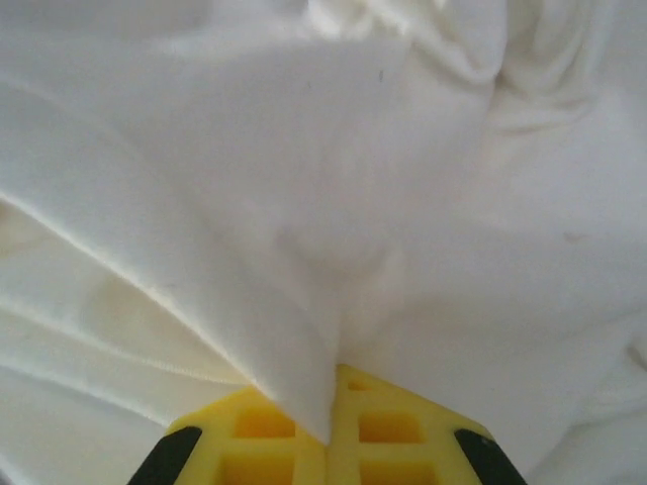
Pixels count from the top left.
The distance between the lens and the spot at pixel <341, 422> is 7 cm.
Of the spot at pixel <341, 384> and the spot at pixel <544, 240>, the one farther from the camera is the spot at pixel <544, 240>.
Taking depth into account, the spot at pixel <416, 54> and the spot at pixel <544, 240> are 8 cm apart.
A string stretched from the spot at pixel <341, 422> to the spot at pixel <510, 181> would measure 13 cm.
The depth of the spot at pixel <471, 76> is 15 cm.
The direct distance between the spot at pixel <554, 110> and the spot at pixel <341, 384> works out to 15 cm.
